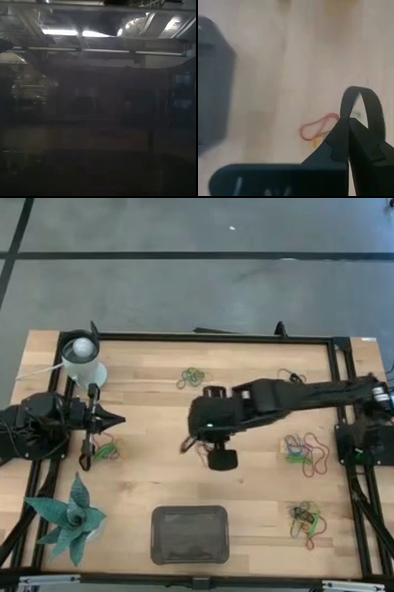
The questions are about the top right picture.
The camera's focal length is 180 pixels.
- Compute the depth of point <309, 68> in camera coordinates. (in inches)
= 13
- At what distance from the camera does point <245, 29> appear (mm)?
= 337
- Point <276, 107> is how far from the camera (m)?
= 0.32
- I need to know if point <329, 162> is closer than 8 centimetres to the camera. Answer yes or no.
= yes
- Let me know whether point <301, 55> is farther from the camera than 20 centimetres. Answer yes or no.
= yes
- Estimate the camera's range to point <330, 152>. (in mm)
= 63
